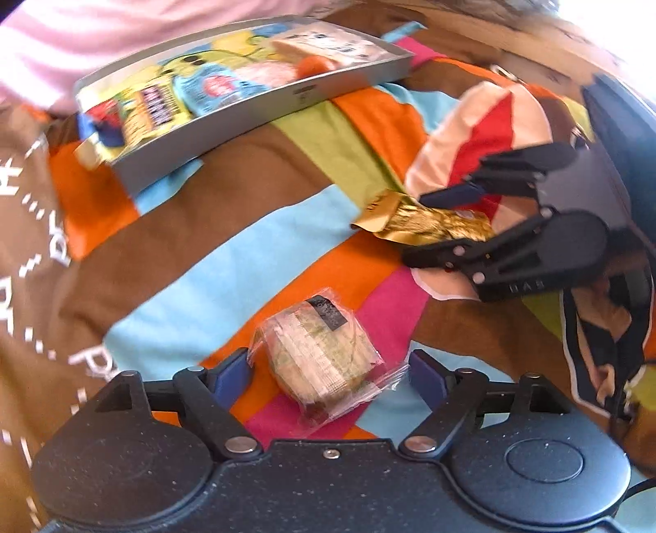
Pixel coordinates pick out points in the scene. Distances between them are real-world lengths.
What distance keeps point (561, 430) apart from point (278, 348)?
0.387ft

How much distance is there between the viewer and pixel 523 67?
1.220ft

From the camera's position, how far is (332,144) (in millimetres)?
239

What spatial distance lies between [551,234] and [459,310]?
72 mm

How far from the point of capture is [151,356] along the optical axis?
13.8 cm

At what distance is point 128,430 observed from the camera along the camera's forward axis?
0.054 m

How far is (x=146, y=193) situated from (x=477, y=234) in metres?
0.252

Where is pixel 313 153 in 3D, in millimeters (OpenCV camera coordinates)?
(-14, -103, 230)

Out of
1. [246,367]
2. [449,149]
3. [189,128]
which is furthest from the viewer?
[449,149]

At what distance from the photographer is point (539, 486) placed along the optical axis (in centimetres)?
3.9

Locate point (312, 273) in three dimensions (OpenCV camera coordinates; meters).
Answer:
(-0.012, -0.006, 0.192)

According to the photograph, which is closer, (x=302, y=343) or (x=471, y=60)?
(x=302, y=343)

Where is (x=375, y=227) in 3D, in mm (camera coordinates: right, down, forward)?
(30, -38, 206)

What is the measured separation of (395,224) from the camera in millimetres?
209

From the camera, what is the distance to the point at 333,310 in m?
0.150

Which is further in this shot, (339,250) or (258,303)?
(339,250)

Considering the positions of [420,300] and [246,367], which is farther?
[420,300]

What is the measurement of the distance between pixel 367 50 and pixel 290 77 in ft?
0.359

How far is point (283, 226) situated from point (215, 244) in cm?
4.6

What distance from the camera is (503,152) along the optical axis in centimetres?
20.6

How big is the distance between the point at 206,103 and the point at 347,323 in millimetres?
204

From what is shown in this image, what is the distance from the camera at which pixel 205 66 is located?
220mm

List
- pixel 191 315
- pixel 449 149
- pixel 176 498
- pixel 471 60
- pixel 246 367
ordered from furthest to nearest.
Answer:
pixel 471 60 > pixel 449 149 > pixel 191 315 > pixel 246 367 > pixel 176 498
